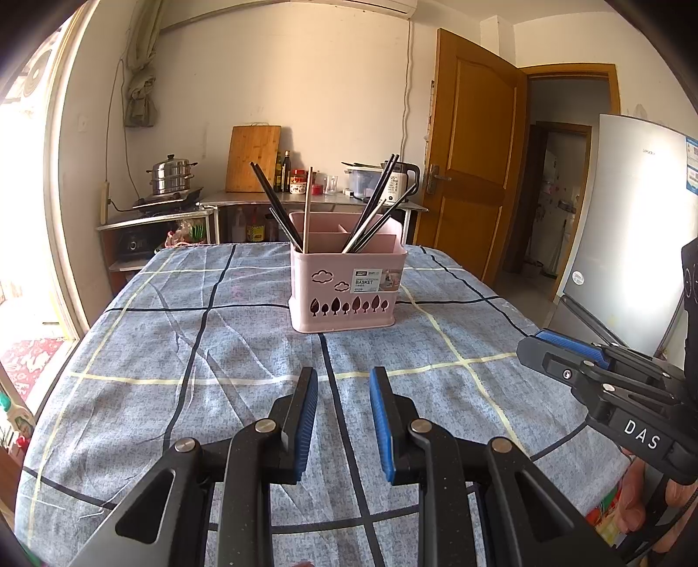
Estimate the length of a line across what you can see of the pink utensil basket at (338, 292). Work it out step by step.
Actual size: about 14.4 cm
Edges: (291, 271), (401, 275)
Size in the image = sqrt((401 - 291)^2 + (275 - 271)^2) = 110 px
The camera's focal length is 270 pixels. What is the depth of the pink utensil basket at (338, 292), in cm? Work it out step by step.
Distance = focal length * actual size / size in the image = 270 * 14.4 / 110 = 35.3 cm
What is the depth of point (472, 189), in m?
1.47
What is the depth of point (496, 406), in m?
0.26
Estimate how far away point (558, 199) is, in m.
2.62
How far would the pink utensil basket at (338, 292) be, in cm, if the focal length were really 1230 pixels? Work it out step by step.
Distance = focal length * actual size / size in the image = 1230 * 14.4 / 110 = 161.0 cm
